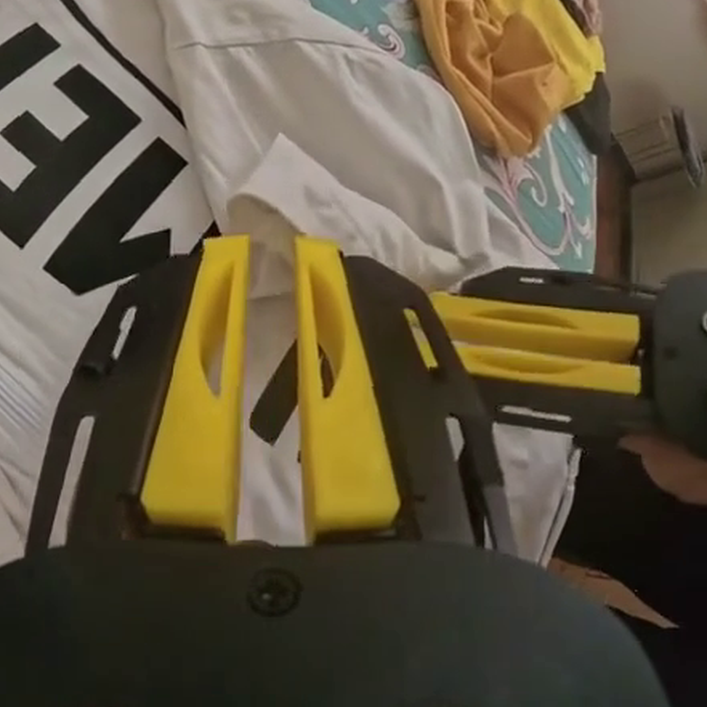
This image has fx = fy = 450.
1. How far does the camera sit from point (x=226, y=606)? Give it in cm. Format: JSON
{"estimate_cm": 5.2}
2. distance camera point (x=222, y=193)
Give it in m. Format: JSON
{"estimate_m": 0.222}
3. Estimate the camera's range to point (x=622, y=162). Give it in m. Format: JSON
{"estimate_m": 2.399}
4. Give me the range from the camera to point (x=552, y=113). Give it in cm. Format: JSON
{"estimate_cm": 36.5}
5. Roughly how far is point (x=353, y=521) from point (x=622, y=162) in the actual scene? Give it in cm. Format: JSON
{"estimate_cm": 309.7}
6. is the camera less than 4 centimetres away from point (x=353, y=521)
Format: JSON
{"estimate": false}
